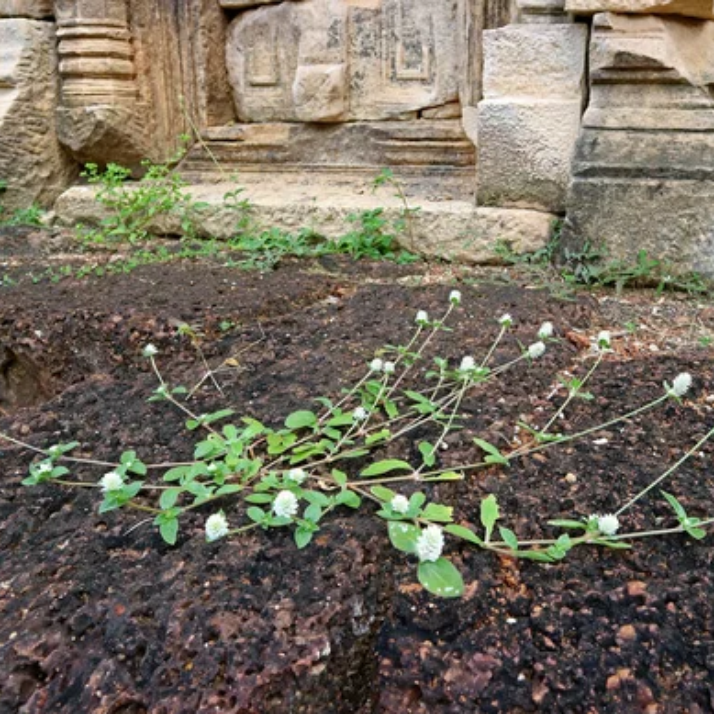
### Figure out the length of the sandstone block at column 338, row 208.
1238mm

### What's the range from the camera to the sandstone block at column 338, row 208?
2714mm

